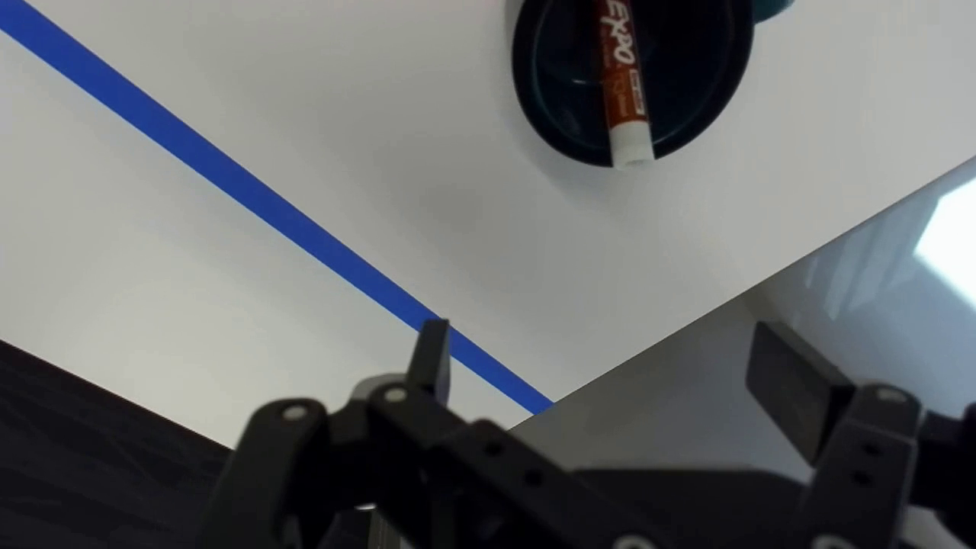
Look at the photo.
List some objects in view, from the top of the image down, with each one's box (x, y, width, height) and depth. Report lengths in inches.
brown expo marker: [596, 0, 57, 169], 9.6 in
dark teal mug: [512, 0, 280, 166], 10.4 in

